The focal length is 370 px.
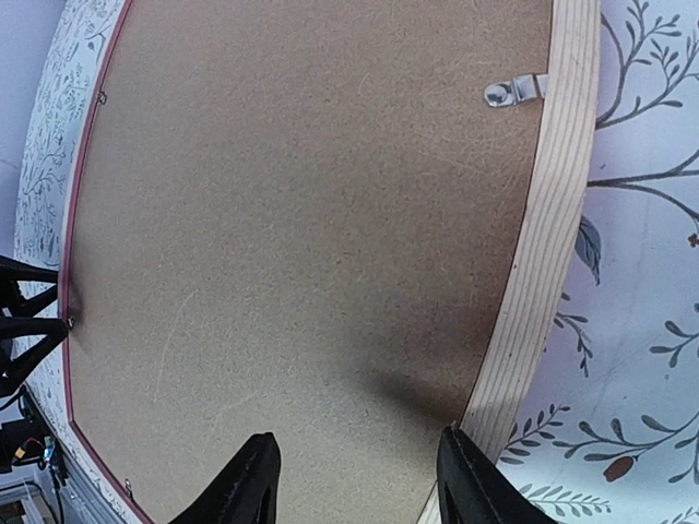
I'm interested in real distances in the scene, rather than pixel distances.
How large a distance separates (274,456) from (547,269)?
0.09 metres

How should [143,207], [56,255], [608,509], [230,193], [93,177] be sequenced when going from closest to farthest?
[608,509] < [230,193] < [143,207] < [93,177] < [56,255]

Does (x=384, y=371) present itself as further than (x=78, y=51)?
No

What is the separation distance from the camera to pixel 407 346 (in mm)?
113

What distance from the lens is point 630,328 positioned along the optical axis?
0.287 feet

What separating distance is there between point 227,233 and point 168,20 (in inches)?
6.47

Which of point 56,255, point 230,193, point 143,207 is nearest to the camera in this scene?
point 230,193

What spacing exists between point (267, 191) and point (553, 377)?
12.0 cm

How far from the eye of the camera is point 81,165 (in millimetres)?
239

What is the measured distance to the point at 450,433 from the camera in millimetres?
87

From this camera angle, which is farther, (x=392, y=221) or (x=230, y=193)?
(x=230, y=193)

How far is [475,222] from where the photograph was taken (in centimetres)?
10.3

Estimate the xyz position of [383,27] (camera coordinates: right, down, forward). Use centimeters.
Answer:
(1.2, -8.4, 11.7)

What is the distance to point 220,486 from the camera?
0.215ft

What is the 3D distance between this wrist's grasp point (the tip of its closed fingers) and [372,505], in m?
0.05

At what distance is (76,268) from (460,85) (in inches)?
11.54

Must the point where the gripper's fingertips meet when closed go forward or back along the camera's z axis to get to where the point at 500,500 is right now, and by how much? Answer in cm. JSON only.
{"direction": "back", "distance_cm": 3.5}

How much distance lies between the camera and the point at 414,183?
0.11m

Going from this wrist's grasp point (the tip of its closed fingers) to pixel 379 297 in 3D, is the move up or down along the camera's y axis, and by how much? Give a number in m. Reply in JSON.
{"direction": "up", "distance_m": 0.041}

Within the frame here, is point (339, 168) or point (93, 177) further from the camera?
point (93, 177)

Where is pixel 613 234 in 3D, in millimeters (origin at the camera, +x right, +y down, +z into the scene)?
(77, -8, 90)

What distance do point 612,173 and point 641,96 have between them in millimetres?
29

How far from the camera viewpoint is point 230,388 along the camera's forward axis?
0.494ft

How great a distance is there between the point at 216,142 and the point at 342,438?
134mm

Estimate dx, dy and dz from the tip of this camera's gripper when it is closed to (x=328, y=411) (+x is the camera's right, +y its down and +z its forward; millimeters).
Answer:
(-10, 2, 34)

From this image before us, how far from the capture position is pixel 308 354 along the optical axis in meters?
0.13

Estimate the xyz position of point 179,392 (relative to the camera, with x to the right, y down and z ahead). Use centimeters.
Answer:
(-8.9, 6.8, 17.0)
